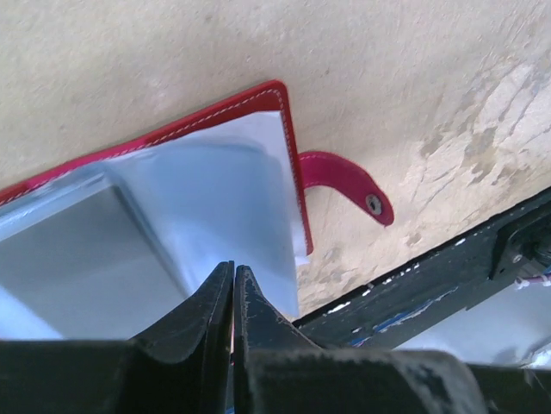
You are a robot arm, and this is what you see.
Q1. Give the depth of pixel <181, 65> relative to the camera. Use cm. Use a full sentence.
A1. Relative to the camera, pixel <181, 65> sits at a depth of 12.8 cm.

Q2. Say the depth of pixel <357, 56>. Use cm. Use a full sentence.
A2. The depth of pixel <357, 56> is 16.0 cm.

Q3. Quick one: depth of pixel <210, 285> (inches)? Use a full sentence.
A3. Along the camera's viewing axis, pixel <210, 285> is 4.5 in out.

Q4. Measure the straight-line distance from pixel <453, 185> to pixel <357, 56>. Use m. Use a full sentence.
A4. The Euclidean distance from pixel <453, 185> to pixel <357, 56> measures 0.135 m.

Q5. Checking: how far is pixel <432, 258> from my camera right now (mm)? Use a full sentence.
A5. Relative to the camera, pixel <432, 258> sits at a depth of 296 mm.

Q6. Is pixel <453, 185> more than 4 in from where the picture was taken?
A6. yes

